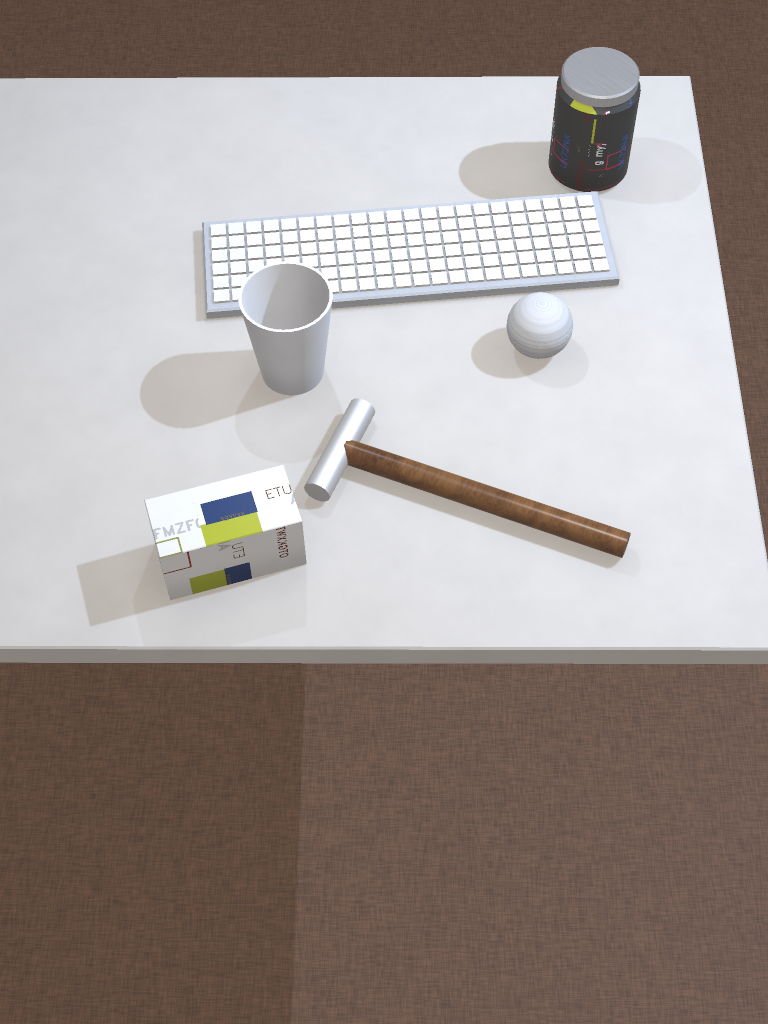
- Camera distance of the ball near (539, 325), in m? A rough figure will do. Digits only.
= 1.5
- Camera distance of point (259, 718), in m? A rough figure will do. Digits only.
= 2.2
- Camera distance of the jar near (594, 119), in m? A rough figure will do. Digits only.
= 1.6
